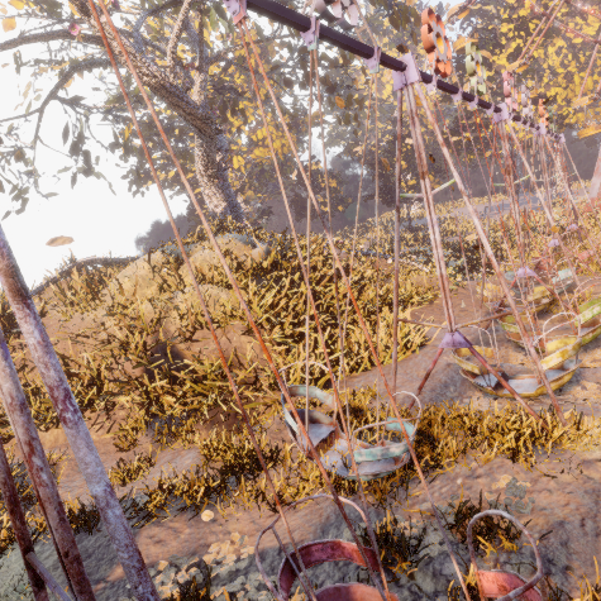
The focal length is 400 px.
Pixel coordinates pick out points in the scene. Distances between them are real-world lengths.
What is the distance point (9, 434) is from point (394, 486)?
1079cm

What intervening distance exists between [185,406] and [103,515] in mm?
9821

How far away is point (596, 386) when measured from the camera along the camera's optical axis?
785 cm

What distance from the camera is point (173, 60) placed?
1546 centimetres

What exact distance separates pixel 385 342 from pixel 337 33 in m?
8.97

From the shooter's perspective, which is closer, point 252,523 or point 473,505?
point 473,505

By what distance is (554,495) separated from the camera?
17.4ft

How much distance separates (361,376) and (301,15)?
8575mm

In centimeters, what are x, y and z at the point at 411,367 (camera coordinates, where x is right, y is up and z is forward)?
(301, -180, 1073)

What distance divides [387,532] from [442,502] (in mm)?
1142

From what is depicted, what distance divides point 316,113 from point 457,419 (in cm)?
4391

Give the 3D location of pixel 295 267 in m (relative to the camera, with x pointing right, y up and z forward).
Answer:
(-0.14, 1.12, 13.98)

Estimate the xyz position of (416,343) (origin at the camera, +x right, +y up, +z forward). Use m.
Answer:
(3.37, -1.24, 11.50)

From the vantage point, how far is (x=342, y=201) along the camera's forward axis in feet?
176

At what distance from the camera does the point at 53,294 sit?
637 inches

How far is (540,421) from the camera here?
6054 mm

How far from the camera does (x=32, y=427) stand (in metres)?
2.16

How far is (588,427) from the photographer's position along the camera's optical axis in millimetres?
6212

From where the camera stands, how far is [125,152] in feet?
67.7

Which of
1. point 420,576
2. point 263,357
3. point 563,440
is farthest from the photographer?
point 263,357

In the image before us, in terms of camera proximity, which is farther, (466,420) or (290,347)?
(290,347)

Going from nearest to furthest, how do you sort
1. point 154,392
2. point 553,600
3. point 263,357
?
point 553,600 < point 154,392 < point 263,357

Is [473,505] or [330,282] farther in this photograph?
[330,282]
